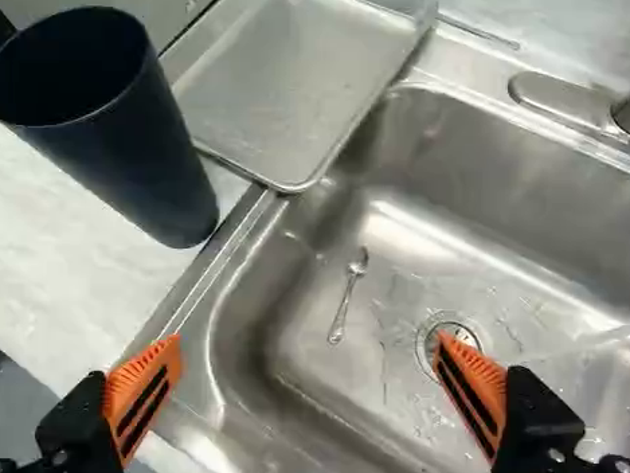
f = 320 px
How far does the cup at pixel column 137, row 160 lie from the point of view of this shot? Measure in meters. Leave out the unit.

0.193

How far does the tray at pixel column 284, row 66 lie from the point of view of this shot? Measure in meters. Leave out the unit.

0.404

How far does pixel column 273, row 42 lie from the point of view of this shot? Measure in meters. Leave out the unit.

0.423

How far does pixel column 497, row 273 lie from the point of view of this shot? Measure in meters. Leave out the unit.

0.505

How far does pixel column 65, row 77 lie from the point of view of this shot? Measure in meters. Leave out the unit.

0.204

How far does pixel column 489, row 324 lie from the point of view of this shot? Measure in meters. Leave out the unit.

0.489

